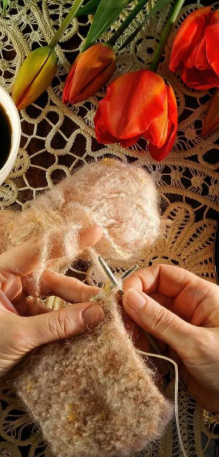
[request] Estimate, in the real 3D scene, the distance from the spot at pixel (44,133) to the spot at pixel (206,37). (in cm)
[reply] ~17.2 centimeters
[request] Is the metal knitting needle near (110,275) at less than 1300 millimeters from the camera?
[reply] yep
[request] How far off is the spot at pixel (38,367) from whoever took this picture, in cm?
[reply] ~52.8 centimeters
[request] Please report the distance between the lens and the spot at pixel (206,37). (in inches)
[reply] ~22.1 inches
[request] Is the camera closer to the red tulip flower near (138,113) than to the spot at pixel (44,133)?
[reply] yep
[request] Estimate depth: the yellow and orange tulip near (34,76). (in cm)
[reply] ~60.5 centimeters
